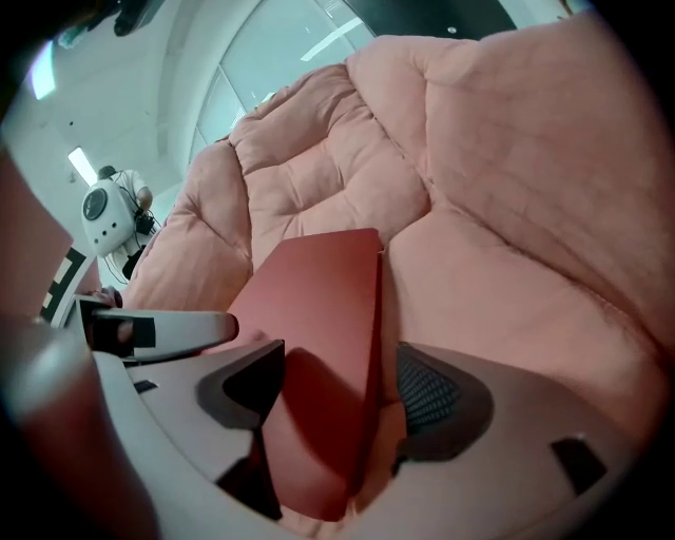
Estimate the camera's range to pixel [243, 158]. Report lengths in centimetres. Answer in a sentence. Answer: From the viewpoint of this photo, pixel [243, 158] is 32.5 cm away.
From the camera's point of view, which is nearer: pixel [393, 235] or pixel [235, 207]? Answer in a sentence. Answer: Comparing pixel [393, 235] and pixel [235, 207], the smaller distance from the camera belongs to pixel [393, 235].
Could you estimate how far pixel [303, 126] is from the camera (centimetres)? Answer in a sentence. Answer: From the look of it, pixel [303, 126] is 27.9 cm from the camera.
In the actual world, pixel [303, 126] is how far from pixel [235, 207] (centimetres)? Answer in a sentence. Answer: The direct distance between pixel [303, 126] and pixel [235, 207] works out to 23.6 cm.
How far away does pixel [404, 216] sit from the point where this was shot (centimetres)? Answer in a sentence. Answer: From the viewpoint of this photo, pixel [404, 216] is 21.0 cm away.
